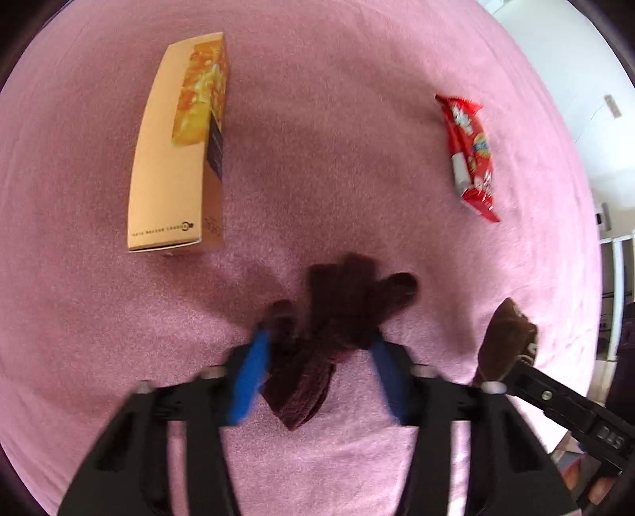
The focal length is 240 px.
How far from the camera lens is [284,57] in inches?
4.76

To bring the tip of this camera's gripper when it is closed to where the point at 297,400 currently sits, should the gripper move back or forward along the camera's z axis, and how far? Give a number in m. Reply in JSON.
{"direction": "back", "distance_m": 0.026}

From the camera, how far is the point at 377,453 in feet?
0.39

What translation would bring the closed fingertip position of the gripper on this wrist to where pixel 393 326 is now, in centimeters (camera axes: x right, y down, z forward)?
(4.0, 0.0, -0.4)

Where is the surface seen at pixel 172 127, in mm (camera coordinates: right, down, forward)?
(-59, -55, 74)

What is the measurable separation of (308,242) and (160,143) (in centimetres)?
8.2

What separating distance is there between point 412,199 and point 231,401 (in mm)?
136

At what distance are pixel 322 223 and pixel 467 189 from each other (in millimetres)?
103

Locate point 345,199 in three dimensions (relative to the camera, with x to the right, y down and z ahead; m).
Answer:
(0.013, -0.033, 0.124)

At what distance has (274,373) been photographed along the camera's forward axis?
0.355 ft

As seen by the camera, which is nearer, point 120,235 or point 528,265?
point 120,235

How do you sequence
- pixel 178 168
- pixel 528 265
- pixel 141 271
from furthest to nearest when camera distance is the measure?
1. pixel 528 265
2. pixel 141 271
3. pixel 178 168

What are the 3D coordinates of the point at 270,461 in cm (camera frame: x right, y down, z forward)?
(-2.8, 11.2, 10.3)

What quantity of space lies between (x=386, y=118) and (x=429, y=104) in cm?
5.5

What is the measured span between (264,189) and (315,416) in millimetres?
120

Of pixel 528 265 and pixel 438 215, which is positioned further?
pixel 528 265

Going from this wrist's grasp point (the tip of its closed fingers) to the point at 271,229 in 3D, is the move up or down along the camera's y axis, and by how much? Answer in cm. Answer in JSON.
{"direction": "up", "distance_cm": 5.1}

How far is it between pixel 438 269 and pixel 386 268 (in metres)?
0.04

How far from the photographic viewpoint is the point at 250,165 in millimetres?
113

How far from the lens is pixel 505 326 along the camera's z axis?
109mm

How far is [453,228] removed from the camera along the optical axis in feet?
0.47

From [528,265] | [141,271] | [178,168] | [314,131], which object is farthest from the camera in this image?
[528,265]

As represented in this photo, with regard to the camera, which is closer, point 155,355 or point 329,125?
point 155,355

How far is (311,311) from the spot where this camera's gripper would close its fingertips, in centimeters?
1.8

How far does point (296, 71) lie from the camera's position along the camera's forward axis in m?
0.12

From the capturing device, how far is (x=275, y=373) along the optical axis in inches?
4.25

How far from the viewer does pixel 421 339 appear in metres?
0.13
